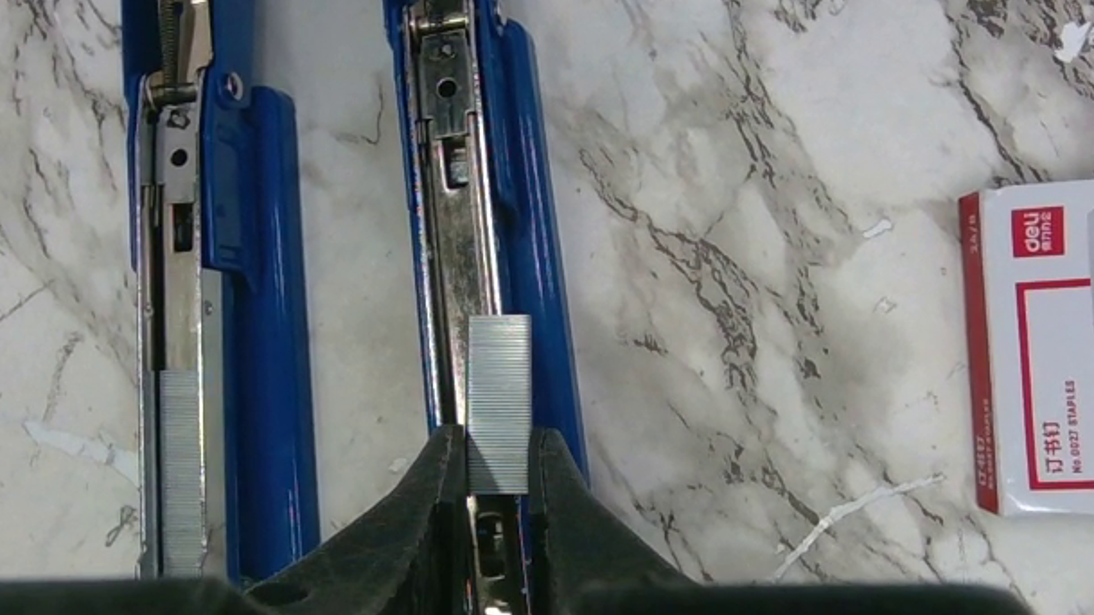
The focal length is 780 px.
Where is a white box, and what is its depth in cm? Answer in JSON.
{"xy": [1076, 249], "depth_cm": 15.8}
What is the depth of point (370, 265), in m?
0.192
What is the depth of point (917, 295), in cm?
17.2
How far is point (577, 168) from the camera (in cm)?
18.5
